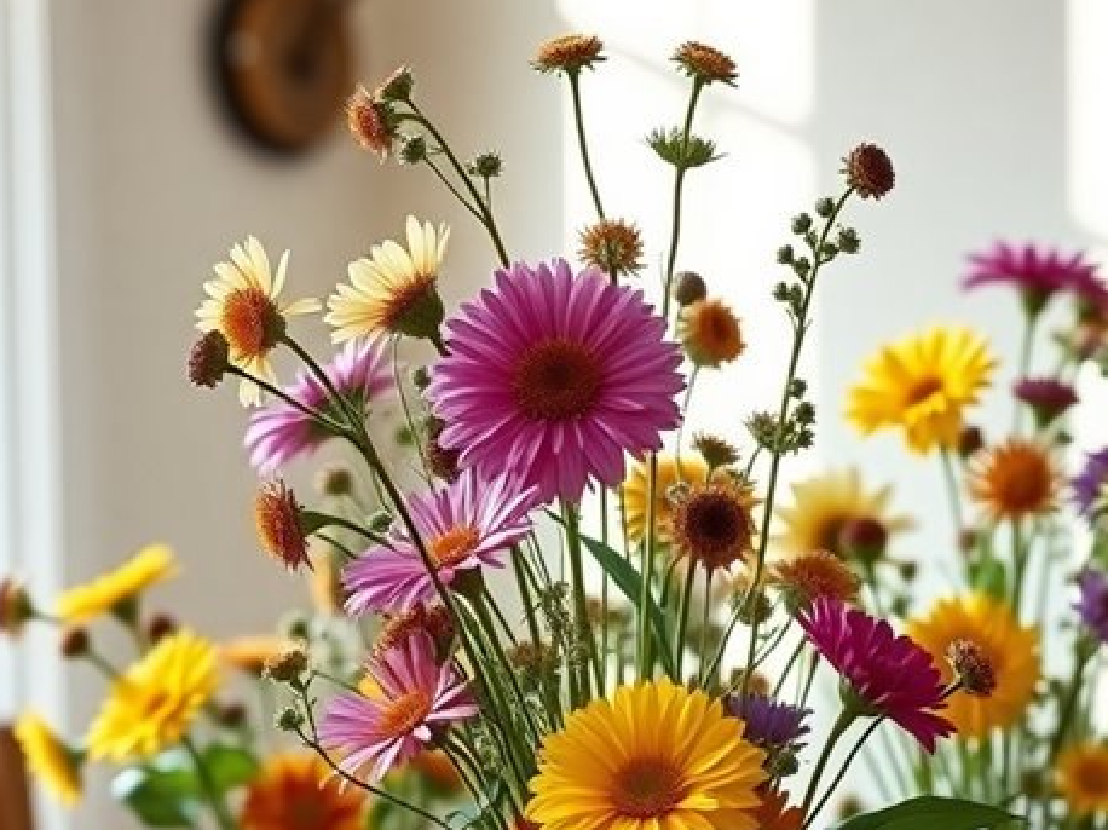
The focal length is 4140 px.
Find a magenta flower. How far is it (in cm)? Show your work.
Position in the image: (557, 378)
Edge pixels: (431, 376), (683, 381)
Span in the image = √((683 − 431)² + (381 − 376)²) = 252 px
Physical span ≈ 6.9 cm
Distance from the camera = focal length × physical span / span in the image = 4140 × 6.9 / 252 = 113.4 cm
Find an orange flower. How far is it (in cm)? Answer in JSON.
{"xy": [303, 819], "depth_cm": 145.1}
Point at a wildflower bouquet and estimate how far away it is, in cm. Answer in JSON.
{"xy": [603, 763], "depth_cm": 113.3}
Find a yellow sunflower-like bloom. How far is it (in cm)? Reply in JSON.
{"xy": [647, 794], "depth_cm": 113.4}
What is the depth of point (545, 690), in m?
1.186
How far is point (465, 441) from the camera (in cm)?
113.9
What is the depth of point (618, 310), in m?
1.129
